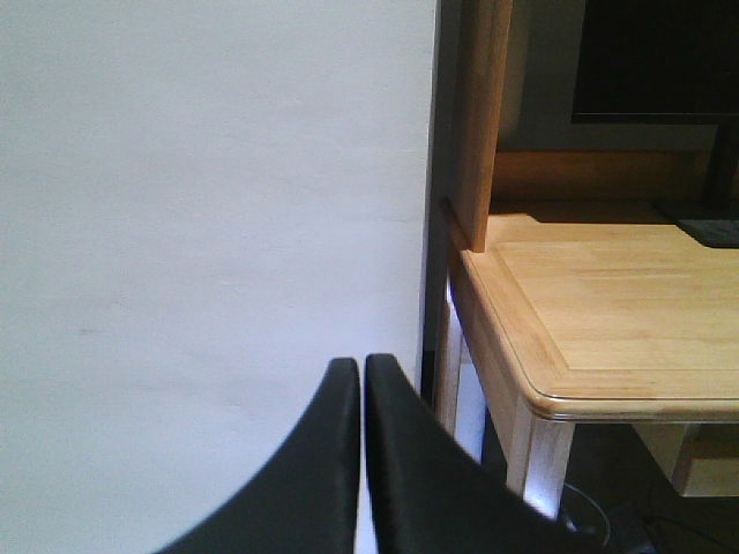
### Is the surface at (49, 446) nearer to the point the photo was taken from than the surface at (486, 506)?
No

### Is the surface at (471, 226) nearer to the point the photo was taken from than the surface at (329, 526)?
No

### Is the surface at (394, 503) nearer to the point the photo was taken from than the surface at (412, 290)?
Yes

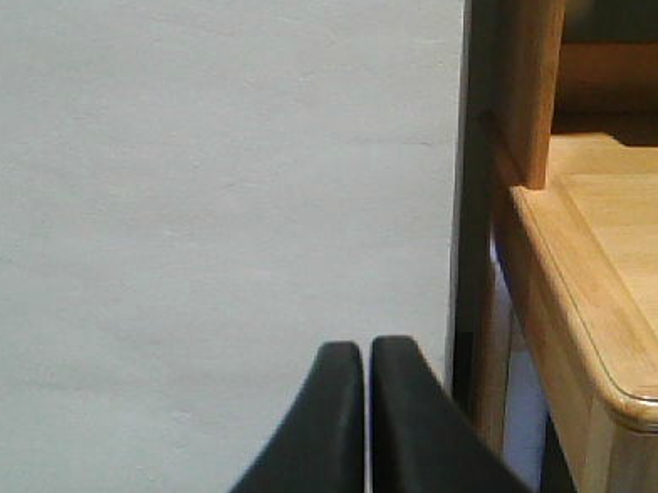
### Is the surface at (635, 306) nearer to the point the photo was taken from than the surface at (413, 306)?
Yes

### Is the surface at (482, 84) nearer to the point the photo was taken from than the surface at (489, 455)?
No

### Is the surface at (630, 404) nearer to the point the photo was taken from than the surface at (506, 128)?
Yes

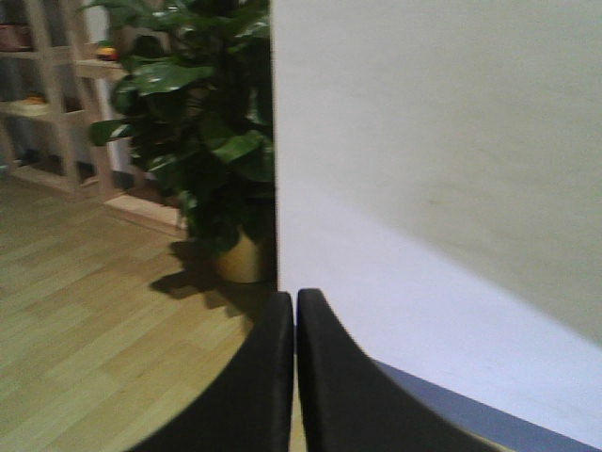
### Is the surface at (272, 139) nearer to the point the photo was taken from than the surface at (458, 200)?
No

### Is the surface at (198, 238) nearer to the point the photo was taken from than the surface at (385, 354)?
No

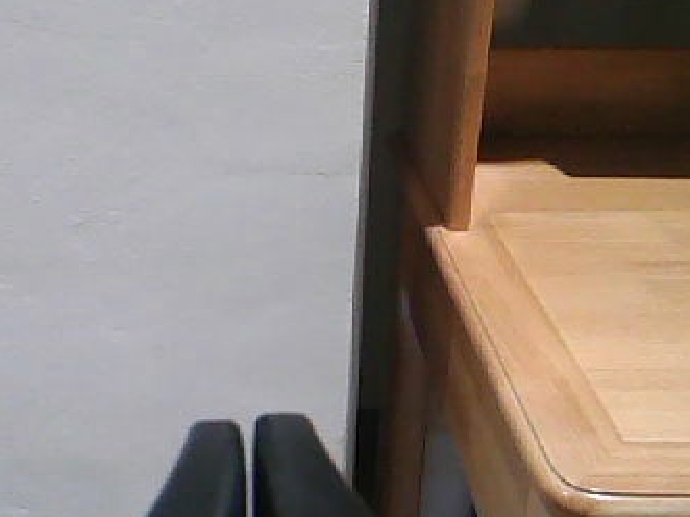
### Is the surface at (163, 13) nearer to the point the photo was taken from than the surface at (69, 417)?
Yes

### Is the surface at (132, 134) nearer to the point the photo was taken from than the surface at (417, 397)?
Yes

